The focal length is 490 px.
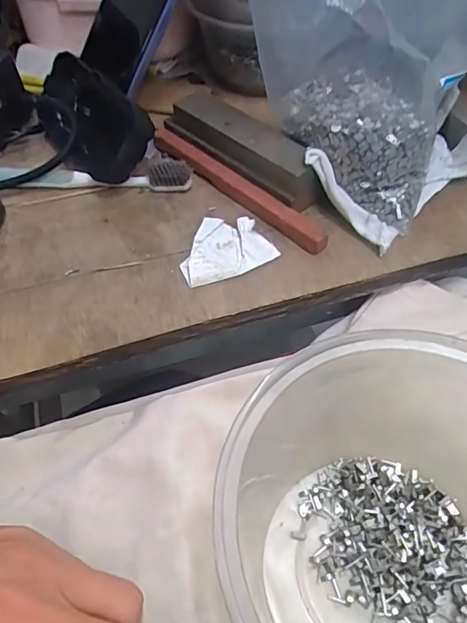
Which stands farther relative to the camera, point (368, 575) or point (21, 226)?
point (21, 226)

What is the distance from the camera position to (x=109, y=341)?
0.804ft

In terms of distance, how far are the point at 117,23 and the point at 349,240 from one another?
25.7 centimetres

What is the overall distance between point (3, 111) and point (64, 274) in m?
0.14

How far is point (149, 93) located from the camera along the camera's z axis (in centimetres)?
38.3

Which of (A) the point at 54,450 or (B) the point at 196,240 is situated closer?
(A) the point at 54,450

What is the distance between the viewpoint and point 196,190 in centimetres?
31.6

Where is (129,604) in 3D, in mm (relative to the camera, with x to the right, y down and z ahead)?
(-37, 103, 172)

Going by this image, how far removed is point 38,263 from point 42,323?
43mm

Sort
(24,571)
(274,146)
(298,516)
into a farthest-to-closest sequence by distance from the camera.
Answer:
(274,146) > (298,516) > (24,571)

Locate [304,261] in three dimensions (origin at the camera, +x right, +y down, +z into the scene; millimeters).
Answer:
(41, -29, 279)

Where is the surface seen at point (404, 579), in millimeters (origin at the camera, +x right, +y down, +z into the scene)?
(73, 115, 209)

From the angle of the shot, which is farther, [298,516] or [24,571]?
[298,516]

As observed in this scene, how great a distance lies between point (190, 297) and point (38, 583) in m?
0.15

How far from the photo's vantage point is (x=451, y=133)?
1.104ft

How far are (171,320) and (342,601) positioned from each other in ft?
0.49

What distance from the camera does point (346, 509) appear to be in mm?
227

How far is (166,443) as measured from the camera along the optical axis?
233mm

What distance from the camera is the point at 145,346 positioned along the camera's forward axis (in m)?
0.25

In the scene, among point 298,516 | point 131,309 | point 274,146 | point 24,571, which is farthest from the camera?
point 274,146

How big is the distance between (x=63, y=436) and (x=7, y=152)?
8.26 inches

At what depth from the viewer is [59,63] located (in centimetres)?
32.8

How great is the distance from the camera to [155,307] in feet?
0.85
